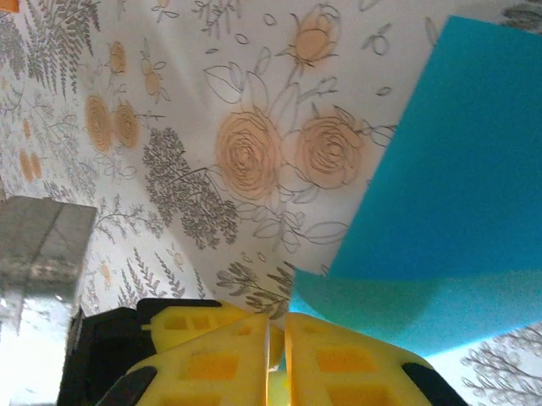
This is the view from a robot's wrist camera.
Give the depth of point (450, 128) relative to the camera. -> Maybe 9 cm.
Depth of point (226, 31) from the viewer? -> Around 14 cm.
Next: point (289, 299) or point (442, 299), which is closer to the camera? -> Point (442, 299), I think.
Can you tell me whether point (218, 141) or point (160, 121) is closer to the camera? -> Point (218, 141) is closer.
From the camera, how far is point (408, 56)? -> 9 cm, roughly.
